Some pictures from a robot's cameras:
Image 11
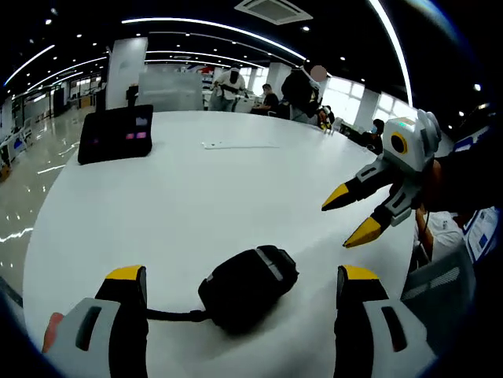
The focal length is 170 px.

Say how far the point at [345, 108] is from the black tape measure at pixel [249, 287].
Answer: Around 248.5 inches.
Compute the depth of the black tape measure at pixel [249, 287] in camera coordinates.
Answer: Around 3.9 inches.
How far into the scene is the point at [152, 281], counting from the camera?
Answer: Around 5.9 inches.
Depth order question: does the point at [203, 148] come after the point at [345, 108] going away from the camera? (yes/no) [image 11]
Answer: No.
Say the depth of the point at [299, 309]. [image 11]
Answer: Around 6.3 inches.
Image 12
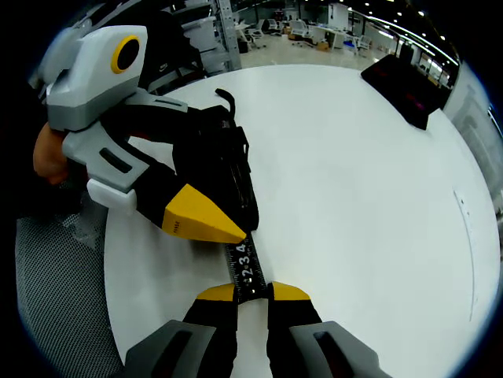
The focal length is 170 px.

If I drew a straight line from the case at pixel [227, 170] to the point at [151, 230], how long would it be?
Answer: Around 4.8 inches.
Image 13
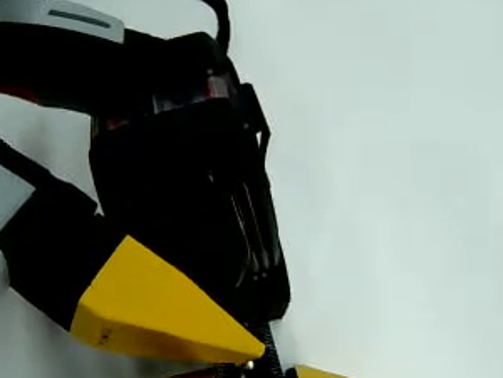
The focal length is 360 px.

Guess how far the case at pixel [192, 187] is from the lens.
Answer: Around 3.4 inches.
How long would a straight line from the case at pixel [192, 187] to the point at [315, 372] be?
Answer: Around 2.6 inches.
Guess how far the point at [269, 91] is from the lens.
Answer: Around 7.6 inches.
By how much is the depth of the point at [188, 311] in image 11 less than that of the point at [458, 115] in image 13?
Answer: 1.5 inches.
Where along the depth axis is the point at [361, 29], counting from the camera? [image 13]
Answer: Around 8.5 inches.
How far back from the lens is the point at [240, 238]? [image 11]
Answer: Around 9.3 inches.
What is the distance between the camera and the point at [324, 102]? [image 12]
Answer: Around 8.7 inches.
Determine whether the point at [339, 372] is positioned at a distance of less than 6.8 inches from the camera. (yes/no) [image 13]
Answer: Yes.
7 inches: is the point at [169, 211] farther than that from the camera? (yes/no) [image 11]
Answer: Yes.
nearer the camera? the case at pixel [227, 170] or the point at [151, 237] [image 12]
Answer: The case at pixel [227, 170].
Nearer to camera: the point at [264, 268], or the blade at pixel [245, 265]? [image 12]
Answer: The blade at pixel [245, 265].
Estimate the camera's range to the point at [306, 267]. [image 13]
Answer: Around 5.7 inches.
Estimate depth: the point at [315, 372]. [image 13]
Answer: Around 3.8 inches.
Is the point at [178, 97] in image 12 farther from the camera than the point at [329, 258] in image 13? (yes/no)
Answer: Yes.
